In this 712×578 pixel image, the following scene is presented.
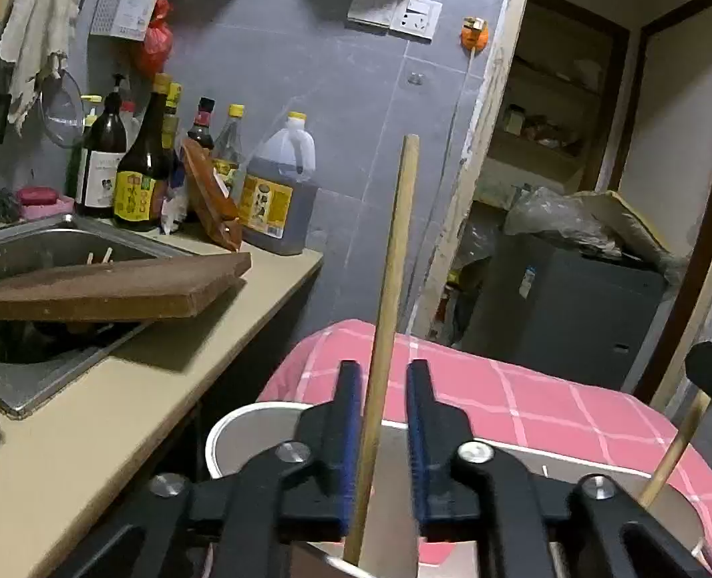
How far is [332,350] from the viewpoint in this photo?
432 mm

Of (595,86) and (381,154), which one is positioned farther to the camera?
(595,86)

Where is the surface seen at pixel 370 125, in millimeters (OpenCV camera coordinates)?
(25, -308, 729)

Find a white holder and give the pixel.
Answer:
[236,430]

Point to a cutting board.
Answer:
(109,286)

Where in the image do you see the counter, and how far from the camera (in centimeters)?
(63, 420), 22.2 centimeters

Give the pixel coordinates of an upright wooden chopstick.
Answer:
[393, 300]

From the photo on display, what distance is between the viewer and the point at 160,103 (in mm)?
585

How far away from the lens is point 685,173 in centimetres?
108.4

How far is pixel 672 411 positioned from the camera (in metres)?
0.81

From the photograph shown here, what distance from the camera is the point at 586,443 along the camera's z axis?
1.140ft

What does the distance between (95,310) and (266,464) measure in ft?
0.95

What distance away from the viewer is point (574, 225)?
3.900 feet

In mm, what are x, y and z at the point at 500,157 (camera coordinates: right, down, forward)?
(736, -672, 1929)

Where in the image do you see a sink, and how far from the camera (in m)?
[29, 253], 0.487 m

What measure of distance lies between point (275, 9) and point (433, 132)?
1.364 ft

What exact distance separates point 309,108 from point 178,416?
63.2 cm

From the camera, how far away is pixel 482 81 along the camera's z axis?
26.85 inches

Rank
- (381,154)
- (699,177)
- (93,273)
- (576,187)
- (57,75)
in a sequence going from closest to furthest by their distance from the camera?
(93,273) < (57,75) < (381,154) < (699,177) < (576,187)

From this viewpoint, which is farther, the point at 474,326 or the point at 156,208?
the point at 474,326

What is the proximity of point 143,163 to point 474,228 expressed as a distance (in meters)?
1.64

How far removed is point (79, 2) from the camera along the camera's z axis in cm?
46.8
